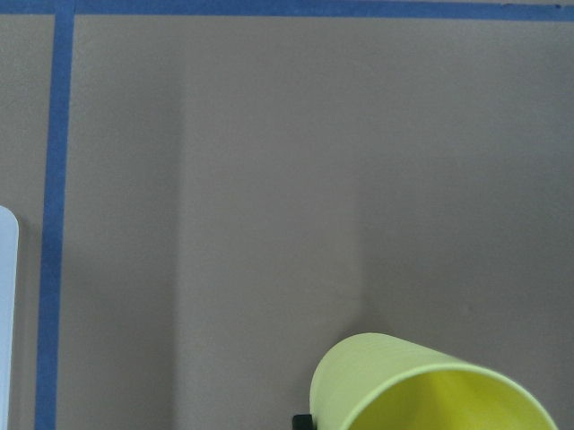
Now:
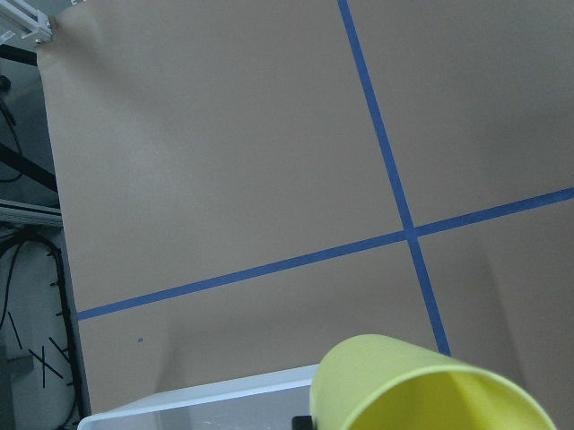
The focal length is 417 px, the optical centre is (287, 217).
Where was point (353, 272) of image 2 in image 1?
out of view
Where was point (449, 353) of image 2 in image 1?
[60, 234]
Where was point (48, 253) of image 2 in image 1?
out of view
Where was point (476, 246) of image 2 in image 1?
[166, 61]
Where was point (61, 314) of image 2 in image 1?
out of view
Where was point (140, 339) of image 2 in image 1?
out of view
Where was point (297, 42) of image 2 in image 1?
out of view
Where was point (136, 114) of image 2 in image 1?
out of view
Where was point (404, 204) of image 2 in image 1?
out of view
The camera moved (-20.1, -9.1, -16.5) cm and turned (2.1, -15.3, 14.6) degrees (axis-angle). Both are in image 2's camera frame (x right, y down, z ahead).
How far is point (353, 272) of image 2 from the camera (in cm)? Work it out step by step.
In image 1: out of view, so can't triangulate
Depth by eye ≈ 42.2 cm
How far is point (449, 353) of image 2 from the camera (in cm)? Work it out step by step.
In image 1: (60, 234)
Lens distortion: small
Without the rotation = (60, 234) rotated by (-2.1, 15.3, -14.6) degrees = (199, 285)
Shift in x = 199 − 449 = -250 px
Pixels from centre = 199 − 287 = -88 px
Depth = (focal length × move right − pixels from centre × move ahead) / shift = (417 × (-20.1) − (-88) × (-16.5)) / (-250) = (-8381.7 − 1452) / (-250) = -9833.7 / (-250) = 39.3 cm
